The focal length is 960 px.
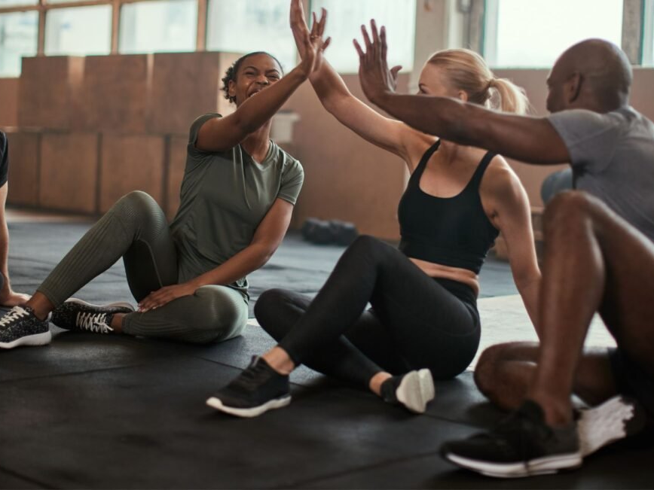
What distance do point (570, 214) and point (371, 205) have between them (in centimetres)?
673

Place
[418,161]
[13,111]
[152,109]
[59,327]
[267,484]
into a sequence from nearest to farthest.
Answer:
[267,484] < [418,161] < [59,327] < [152,109] < [13,111]

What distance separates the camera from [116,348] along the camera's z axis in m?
3.04

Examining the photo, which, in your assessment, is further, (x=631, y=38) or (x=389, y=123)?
(x=631, y=38)

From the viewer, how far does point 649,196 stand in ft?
6.82

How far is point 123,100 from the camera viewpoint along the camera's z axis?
31.8ft

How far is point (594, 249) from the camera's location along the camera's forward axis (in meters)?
1.89

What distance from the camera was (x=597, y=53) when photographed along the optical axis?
83.1 inches

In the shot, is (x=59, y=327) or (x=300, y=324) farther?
(x=59, y=327)

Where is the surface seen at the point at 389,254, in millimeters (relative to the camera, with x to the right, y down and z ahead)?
(151, 22, 2336)

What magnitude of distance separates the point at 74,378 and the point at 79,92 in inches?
315

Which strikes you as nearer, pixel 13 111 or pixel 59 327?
pixel 59 327

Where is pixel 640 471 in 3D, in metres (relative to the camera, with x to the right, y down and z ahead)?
(0.65, 0.47, 2.01)

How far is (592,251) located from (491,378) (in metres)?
0.65

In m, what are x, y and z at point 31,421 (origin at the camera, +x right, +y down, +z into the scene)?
(-0.67, 0.40, 2.17)

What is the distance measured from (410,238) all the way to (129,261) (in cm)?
104

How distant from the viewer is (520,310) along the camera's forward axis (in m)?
4.52

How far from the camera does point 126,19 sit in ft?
33.9

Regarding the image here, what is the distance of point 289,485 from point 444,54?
4.36 ft

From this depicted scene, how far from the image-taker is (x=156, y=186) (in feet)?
30.4

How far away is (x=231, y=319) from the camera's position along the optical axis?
10.4 feet

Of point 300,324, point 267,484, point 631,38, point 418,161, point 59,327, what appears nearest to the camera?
point 267,484

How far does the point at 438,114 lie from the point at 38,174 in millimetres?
9116
